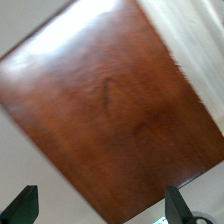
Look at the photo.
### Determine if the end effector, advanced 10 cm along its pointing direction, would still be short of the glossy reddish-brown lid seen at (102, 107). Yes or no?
Yes.

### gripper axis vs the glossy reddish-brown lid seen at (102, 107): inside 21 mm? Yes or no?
No.

